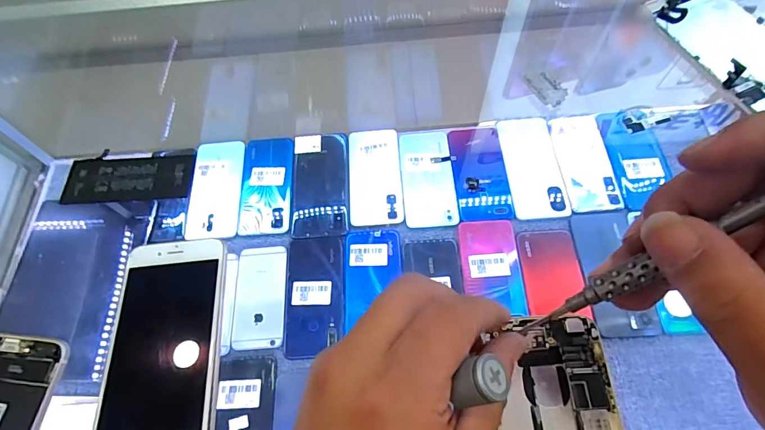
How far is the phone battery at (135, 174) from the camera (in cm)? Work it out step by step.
Opposite edges: (64, 184), (193, 175)
Real span ≈ 9.6 cm
Apparent span = √((193 - 64)² + (184 - 175)²) = 129 px
Focal length ≈ 420 px
Distance = focal length · real span / apparent span = 420 · 9.6 / 129 = 31.3 cm
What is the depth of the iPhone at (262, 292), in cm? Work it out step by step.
Opposite edges: (261, 247), (255, 350)
Real span ≈ 13.5 cm
Apparent span = √((261 - 255)² + (350 - 247)²) = 103 px
Distance = focal length · real span / apparent span = 420 · 13.5 / 103 = 55.0 cm
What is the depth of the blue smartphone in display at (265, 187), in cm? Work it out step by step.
Opposite edges: (269, 139), (263, 234)
Real span ≈ 14.3 cm
Apparent span = √((269 - 263)² + (234 - 139)²) = 95 px
Distance = focal length · real span / apparent span = 420 · 14.3 / 95 = 63.2 cm
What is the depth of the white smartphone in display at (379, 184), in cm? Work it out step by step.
Opposite edges: (371, 131), (377, 225)
Real span ≈ 14.1 cm
Apparent span = √((377 - 371)² + (225 - 131)²) = 94 px
Distance = focal length · real span / apparent span = 420 · 14.1 / 94 = 63.0 cm
